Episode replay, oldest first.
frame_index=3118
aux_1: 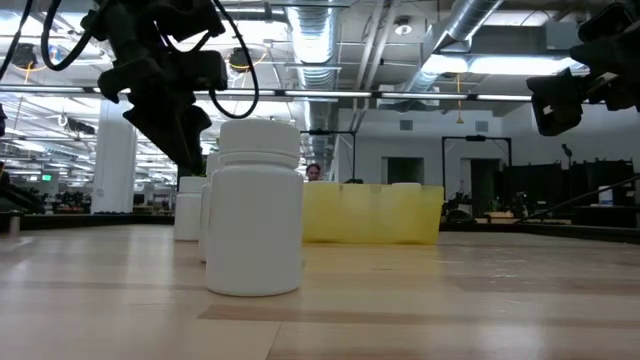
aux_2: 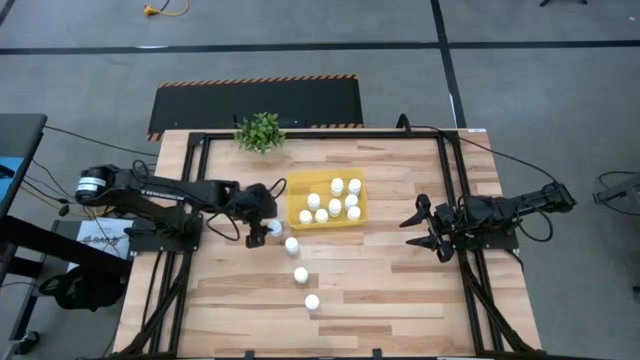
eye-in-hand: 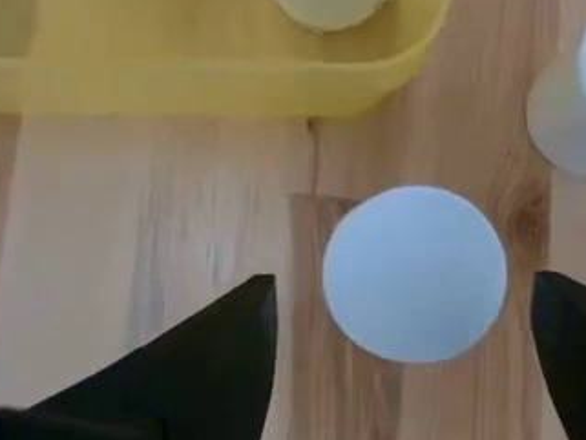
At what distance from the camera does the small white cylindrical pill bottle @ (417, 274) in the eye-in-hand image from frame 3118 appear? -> The camera is 11.5 cm from the small white cylindrical pill bottle @ (417, 274) in the eye-in-hand image from frame 3118.
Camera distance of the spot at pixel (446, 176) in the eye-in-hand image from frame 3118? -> Estimated at 18.6 cm.
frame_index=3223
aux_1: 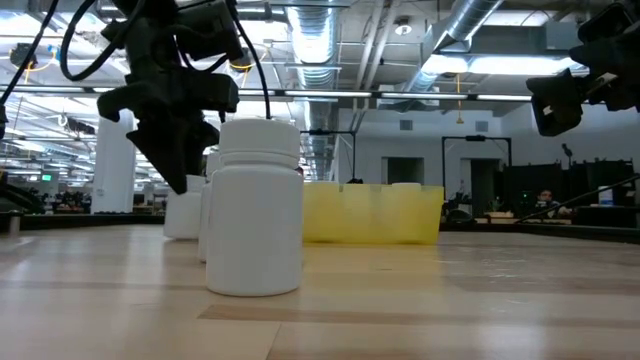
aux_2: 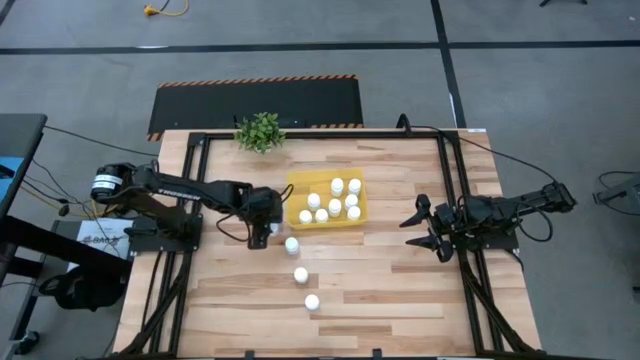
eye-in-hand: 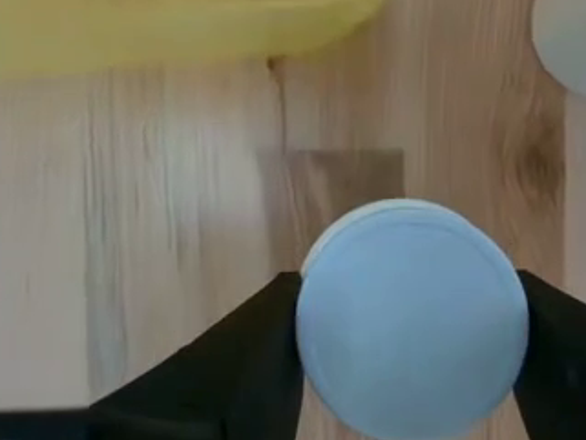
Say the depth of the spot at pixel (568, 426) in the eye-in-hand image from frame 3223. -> Maybe 7.6 cm.
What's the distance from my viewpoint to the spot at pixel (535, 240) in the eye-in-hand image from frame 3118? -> The camera is 18.1 cm from the spot at pixel (535, 240) in the eye-in-hand image from frame 3118.
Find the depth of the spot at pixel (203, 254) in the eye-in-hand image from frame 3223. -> Maybe 16.5 cm.
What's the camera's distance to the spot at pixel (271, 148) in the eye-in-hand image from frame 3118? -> Depth: 19.3 cm.
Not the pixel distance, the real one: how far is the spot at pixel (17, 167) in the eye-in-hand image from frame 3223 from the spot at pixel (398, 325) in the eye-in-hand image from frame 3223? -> approx 12.6 cm
